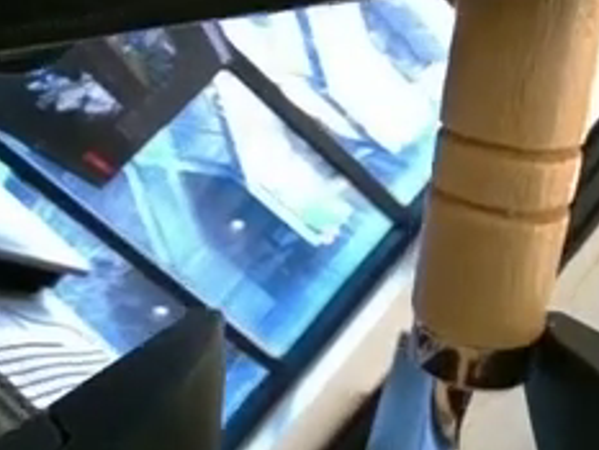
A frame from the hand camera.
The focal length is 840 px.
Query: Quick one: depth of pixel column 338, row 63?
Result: 134.7 inches.
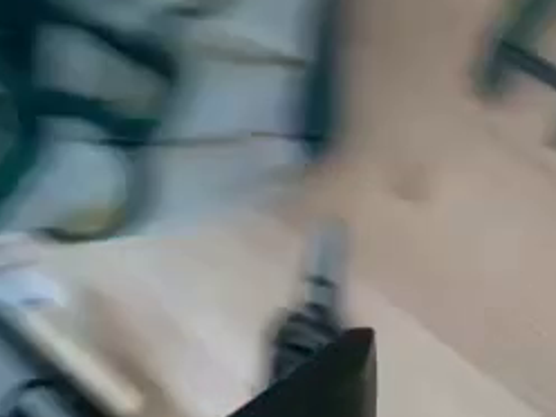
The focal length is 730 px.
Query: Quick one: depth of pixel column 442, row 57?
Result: 11.6 inches.
